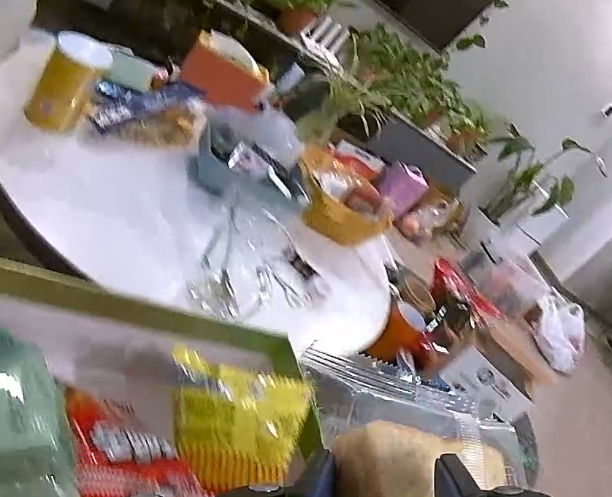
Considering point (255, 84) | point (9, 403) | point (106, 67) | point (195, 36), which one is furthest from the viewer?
point (195, 36)

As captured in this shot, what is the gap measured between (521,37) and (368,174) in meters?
1.023

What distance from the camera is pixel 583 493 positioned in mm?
1740

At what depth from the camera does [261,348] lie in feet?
1.099

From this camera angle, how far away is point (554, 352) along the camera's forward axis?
2.449 metres

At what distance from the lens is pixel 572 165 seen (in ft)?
9.763

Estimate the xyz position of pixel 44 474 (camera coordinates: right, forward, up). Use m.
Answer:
(-0.083, 0.144, -0.065)

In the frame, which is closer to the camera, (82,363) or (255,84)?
(82,363)

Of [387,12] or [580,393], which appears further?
[580,393]

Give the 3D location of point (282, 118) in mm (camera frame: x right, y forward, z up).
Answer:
(-41, 868, 211)

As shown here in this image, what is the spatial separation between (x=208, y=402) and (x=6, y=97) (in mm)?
541

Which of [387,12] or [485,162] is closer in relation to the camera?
[387,12]

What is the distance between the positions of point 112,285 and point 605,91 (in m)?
2.937

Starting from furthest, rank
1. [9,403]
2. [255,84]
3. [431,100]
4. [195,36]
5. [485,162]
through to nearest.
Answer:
1. [485,162]
2. [431,100]
3. [195,36]
4. [255,84]
5. [9,403]

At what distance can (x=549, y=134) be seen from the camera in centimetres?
273.8

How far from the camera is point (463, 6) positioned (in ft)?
7.046

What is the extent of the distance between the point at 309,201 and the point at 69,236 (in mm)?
391

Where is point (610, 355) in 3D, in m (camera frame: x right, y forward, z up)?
(2.237, 3.522, -0.736)

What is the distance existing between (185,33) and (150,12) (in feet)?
0.515

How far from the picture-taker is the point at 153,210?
0.630 meters

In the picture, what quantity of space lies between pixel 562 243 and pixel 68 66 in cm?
371.9

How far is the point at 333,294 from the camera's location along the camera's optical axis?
758 mm

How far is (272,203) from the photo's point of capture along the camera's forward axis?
734 mm
